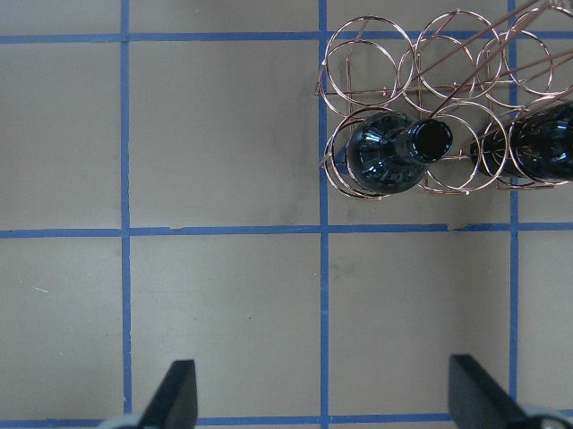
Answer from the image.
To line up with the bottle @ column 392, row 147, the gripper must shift right.
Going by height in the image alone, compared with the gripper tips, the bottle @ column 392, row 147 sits higher.
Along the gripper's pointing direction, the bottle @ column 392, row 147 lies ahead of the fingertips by 15.9 centimeters.
